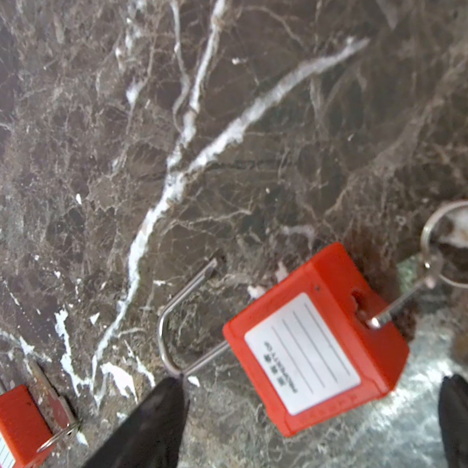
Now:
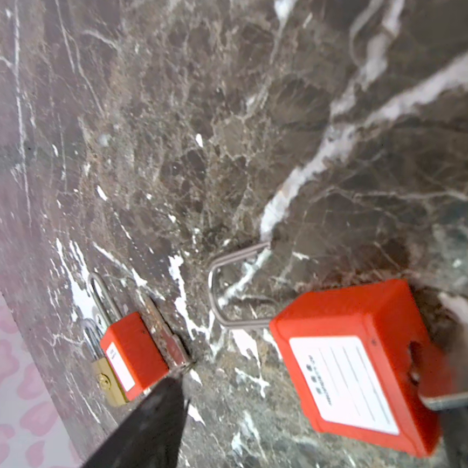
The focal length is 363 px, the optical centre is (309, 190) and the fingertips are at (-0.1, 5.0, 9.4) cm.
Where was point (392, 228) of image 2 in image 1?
[214, 244]
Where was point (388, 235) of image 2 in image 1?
[212, 250]
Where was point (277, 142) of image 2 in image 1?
[136, 192]
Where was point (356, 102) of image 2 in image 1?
[181, 156]
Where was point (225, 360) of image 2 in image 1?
[107, 408]
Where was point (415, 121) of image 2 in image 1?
[216, 165]
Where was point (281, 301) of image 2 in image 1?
[149, 328]
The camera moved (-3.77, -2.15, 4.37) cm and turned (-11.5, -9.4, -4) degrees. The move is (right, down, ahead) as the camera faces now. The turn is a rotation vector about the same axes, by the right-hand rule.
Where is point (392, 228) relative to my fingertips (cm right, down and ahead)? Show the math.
Match in image 1: (214, 244)
Lens distortion: small
With the camera's turn undone = (214, 244) rotated by (11.5, 9.4, 4) degrees = (275, 166)
Shift in x = 275 − 392 = -117 px
Pixels from centre = 275 − 309 = -34 px
Depth = (focal length × move right − pixels from centre × move ahead) / shift = (363 × (-3.77) − (-34) × 4.37) / (-117) = (-1368.51 − (-148.58)) / (-117) = -1219.93 / (-117) = 10.4 cm
Right of the camera = (x − centre x) × depth / focal length = (392 − 309) × 10.4 / 363 = 2.4 cm
Down from the camera = (y − centre y) × depth / focal length = (228 − 190) × 10.4 / 363 = 1.1 cm
Offset = (right, down, depth) − fingertips = (2.4, 1.1, 10.4) − (-0.1, 5.0, 9.4) = (2.5, -3.9, 1.0) cm
Would the fingertips close on that exact spot? no
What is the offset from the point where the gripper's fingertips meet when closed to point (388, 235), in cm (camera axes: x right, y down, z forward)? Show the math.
Match in image 1: (212, 250)
Lens distortion: small
With the camera's turn undone = (212, 250) rotated by (11.5, 9.4, 4) degrees = (273, 171)
Shift in x = 273 − 388 = -115 px
Pixels from centre = 273 − 309 = -36 px
Depth = (focal length × move right − pixels from centre × move ahead) / shift = (363 × (-3.77) − (-36) × 4.37) / (-115) = (-1368.51 − (-157.32)) / (-115) = -1211.19 / (-115) = 10.5 cm
Right of the camera = (x − centre x) × depth / focal length = (388 − 309) × 10.5 / 363 = 2.3 cm
Down from the camera = (y − centre y) × depth / focal length = (235 − 190) × 10.5 / 363 = 1.3 cm
Offset = (right, down, depth) − fingertips = (2.3, 1.3, 10.5) − (-0.1, 5.0, 9.4) = (2.4, -3.7, 1.1) cm
Would the fingertips close on that exact spot? no
